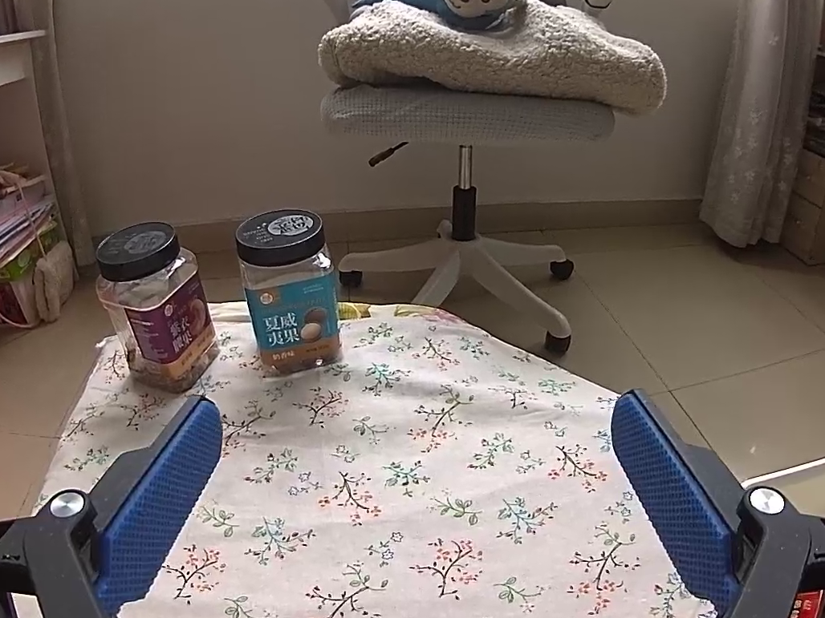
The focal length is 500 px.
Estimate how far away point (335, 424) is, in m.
0.457
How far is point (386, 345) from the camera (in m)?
0.569
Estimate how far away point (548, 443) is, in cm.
43.5
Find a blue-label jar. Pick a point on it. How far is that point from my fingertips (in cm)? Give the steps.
Where the fingertips would meet: at (416, 392), depth ≈ 13.1 cm
Blue-label jar: at (286, 266), depth ≈ 47.0 cm
Forward = object depth − fingertip depth = 47.0 − 13.1 = 33.9 cm
Right of the fingertips ≈ -12.6 cm
Down from the fingertips ≈ -3.2 cm
Straight-line distance = √(forward² + right² + down²) = √(33.9² + (-12.6)² + (-3.2)²) = 36.3 cm
